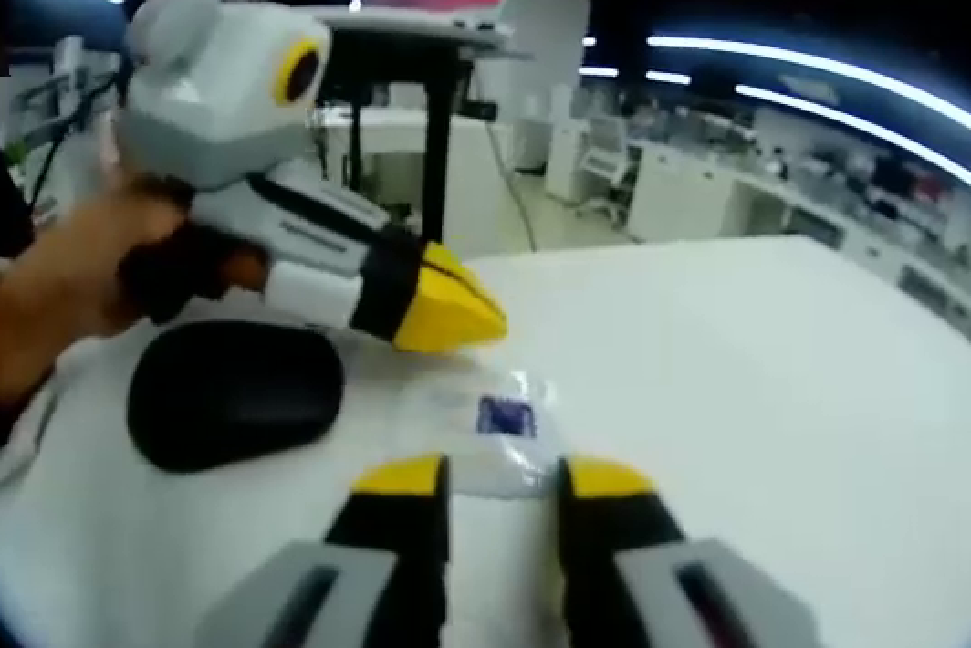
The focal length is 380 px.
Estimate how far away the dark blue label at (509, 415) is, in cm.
16.3
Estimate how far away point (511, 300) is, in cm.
24.9
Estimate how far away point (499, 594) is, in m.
0.088
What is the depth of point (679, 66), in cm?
408.0
